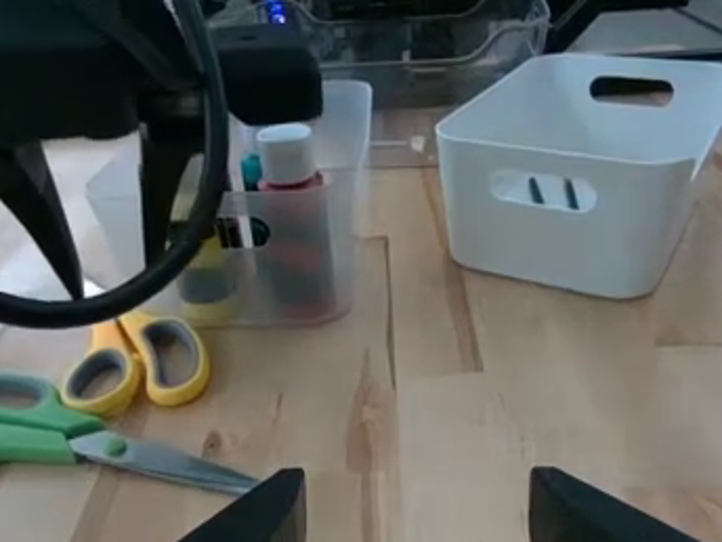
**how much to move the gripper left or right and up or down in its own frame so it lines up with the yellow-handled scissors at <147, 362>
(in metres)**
0.119 metres to the left, 0.058 metres down.

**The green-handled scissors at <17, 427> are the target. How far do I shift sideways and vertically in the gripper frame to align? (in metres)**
0.168 metres to the left, 0.074 metres down.

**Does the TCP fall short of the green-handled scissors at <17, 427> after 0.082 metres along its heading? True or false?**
True.

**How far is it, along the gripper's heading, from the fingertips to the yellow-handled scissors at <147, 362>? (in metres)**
0.232 metres.

